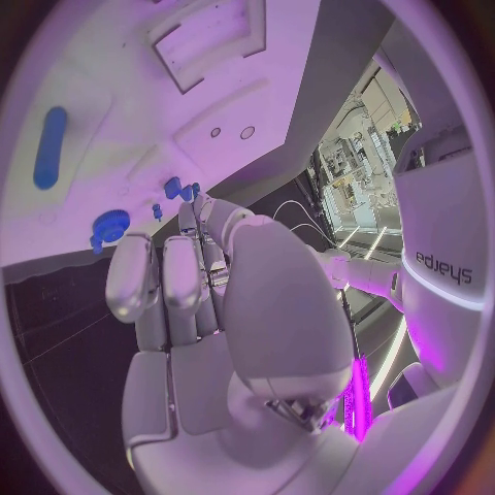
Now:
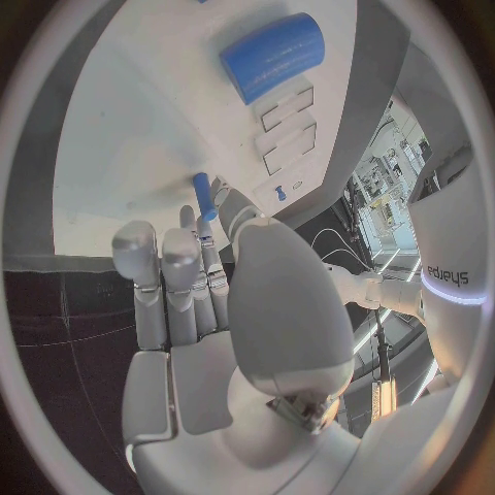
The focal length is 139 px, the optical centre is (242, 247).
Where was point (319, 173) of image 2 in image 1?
[281, 124]
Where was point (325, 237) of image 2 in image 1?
[289, 209]
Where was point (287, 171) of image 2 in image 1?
[228, 105]
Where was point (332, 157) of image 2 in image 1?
[300, 102]
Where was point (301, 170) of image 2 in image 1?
[253, 109]
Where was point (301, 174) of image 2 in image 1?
[254, 117]
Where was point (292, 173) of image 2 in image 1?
[238, 111]
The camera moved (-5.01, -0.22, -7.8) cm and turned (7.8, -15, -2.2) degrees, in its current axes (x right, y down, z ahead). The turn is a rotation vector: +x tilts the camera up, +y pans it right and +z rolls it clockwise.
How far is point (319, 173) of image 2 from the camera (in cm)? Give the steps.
In image 1: (281, 124)
Lens distortion: too large to triangulate
Estimated depth ≈ 26.3 cm
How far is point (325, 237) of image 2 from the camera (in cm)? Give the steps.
In image 1: (289, 209)
Lens distortion: too large to triangulate
Estimated depth ≈ 68.9 cm
